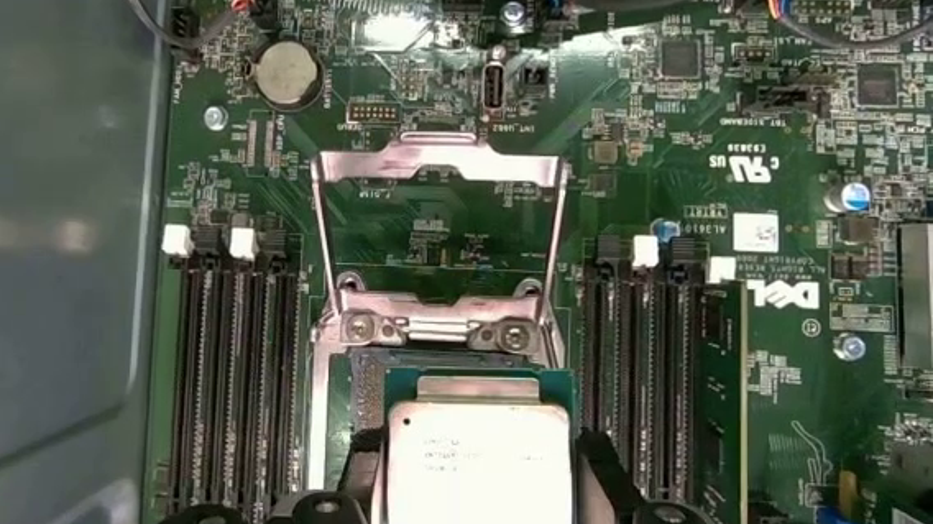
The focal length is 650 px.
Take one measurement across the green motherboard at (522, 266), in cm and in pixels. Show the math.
Real span ~ 21.6 cm
Edge pixels: (164, 244), (897, 291)
Apparent span = sqrt((897 - 164)**2 + (291 - 244)**2) = 735 px
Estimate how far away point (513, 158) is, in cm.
19.7
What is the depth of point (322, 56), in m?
0.210
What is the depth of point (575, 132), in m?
0.201
